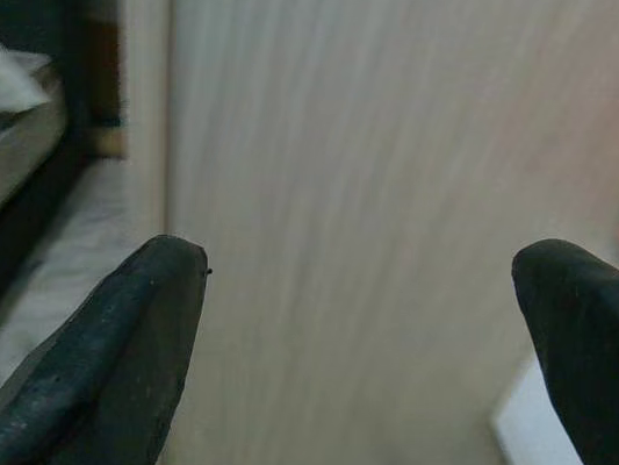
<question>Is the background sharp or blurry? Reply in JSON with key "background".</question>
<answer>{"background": "blurry"}</answer>
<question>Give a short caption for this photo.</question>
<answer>Open gripper facing a pale panel</answer>
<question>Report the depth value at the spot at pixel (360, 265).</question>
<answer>234mm</answer>
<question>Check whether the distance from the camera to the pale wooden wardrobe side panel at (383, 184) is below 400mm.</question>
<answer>yes</answer>
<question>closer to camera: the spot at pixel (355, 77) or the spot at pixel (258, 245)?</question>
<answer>the spot at pixel (355, 77)</answer>
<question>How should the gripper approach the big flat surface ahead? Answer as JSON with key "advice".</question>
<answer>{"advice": "Move slowly and avoid scraping or bumping it with the fingertips."}</answer>
